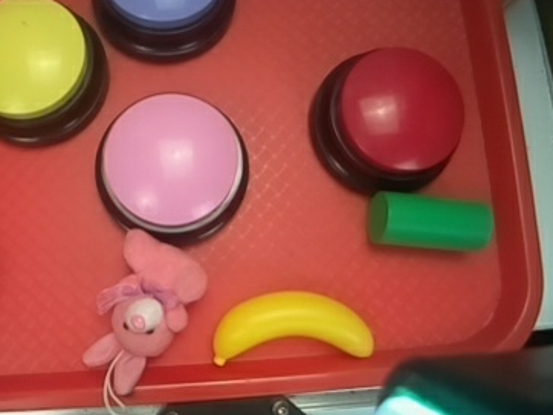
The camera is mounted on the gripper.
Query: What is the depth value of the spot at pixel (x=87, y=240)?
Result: About 30.4 cm.
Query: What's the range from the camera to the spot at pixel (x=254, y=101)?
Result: It's roughly 33.0 cm from the lens.
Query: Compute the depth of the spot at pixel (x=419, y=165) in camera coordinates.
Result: About 31.1 cm.
